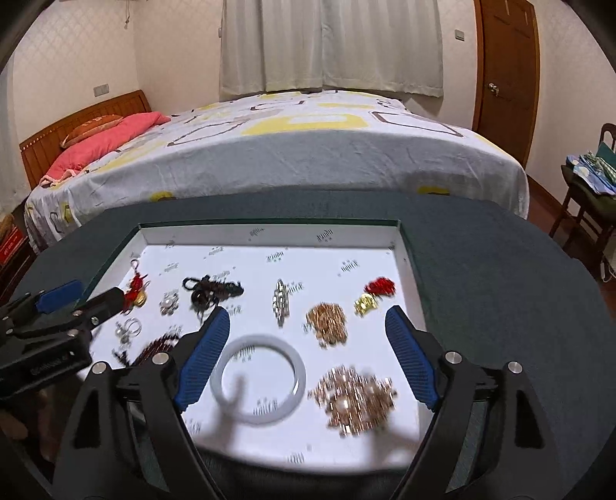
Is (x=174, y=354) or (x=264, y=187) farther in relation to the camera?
(x=264, y=187)

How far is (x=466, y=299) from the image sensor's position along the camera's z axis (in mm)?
192

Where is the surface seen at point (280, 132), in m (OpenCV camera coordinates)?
(-0.051, -0.213, 0.398)

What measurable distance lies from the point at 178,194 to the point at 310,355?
17.74 inches

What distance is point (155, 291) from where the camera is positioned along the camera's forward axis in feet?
0.71

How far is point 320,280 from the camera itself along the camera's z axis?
219 mm

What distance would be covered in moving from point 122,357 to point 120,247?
14.5 centimetres

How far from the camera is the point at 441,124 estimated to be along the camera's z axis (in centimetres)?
52.5

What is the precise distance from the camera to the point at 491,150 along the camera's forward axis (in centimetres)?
35.7

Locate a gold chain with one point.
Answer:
[327, 319]

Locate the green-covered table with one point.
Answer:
(481, 269)

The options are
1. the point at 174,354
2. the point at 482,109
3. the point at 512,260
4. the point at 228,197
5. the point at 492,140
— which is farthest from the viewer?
the point at 492,140

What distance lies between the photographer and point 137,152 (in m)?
0.58

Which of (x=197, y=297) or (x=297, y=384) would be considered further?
(x=197, y=297)

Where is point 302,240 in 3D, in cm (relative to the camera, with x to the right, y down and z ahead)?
(-0.6, -0.8, 25.1)

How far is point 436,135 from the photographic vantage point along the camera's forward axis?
1.253 ft

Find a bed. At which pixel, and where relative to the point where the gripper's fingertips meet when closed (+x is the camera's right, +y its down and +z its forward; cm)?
[308,154], offset (0.0, -20.3, 27.2)

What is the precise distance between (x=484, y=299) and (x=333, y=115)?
52.7 cm

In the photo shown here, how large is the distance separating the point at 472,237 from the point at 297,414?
0.971 feet

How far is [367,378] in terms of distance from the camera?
139 mm

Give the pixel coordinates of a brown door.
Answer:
(504, 77)

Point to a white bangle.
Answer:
[299,379]

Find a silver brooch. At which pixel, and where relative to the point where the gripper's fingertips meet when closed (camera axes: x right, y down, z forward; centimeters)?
(281, 302), offset (-2.4, 1.1, 7.3)
